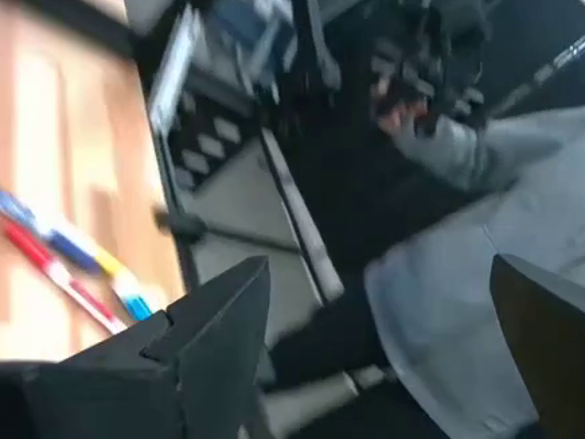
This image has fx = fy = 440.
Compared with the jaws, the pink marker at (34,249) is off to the left.
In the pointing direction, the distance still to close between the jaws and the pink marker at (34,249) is 19 centimetres.
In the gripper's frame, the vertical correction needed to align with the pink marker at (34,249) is 9 centimetres down.
